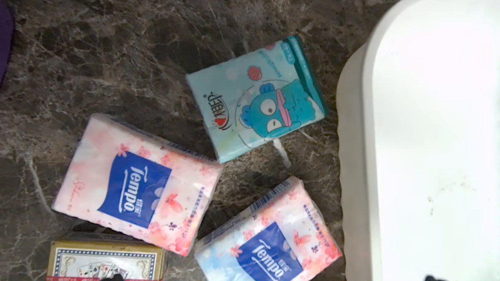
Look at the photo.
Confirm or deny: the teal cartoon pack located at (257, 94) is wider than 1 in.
Yes.
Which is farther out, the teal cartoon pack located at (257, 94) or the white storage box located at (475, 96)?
The white storage box.
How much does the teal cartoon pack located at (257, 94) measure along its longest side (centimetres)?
6.9 cm.
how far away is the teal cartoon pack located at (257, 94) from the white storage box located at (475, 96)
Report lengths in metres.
0.180 m.
